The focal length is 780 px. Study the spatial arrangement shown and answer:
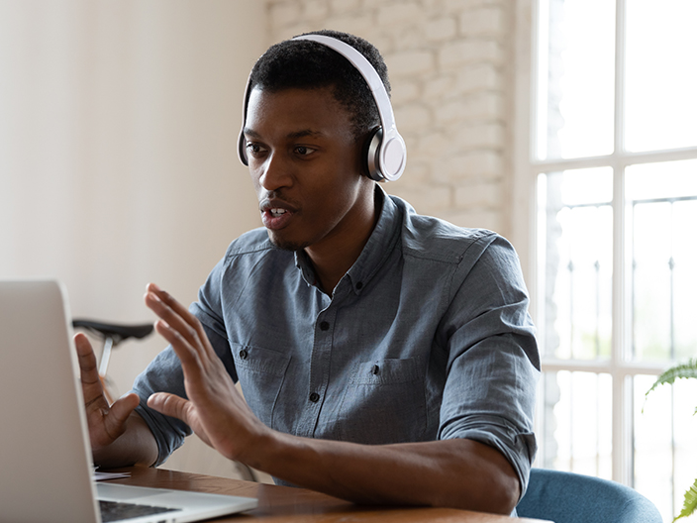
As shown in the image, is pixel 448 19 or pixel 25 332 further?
pixel 448 19

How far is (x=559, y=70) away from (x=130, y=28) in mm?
1473

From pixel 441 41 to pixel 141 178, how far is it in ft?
3.76

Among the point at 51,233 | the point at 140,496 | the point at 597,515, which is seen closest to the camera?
the point at 140,496

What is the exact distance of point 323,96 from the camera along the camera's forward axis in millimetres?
1210

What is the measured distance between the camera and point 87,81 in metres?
2.50

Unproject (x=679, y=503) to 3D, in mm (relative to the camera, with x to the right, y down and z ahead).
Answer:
(988, 723, 2354)

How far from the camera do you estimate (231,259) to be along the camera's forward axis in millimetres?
1410

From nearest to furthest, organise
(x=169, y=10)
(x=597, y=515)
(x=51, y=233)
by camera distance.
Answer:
1. (x=597, y=515)
2. (x=51, y=233)
3. (x=169, y=10)

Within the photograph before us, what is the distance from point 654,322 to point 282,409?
5.27 ft

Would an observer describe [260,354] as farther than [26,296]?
Yes

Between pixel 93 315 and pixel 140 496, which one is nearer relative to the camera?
pixel 140 496

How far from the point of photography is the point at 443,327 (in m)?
1.10

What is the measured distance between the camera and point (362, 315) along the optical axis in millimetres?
1197

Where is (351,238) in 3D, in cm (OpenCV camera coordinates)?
(1, -4, 130)

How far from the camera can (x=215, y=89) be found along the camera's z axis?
2.99 m

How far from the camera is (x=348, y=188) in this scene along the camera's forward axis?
4.09ft

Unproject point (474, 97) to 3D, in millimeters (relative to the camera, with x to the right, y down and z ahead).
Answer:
(422, -549, 2621)

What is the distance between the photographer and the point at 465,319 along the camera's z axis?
1.06 m

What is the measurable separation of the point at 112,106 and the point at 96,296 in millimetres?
638

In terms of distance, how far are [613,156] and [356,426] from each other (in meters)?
1.70

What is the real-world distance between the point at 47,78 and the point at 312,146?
1.52 meters

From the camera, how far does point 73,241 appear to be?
2.44 m
